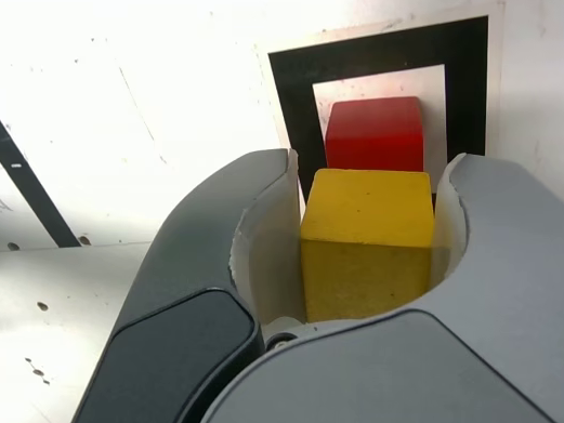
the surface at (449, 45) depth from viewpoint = 180 mm
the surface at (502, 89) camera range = 186 mm
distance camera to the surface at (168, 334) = 69 mm
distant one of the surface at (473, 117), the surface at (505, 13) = the surface at (473, 117)
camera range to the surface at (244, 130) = 226 mm
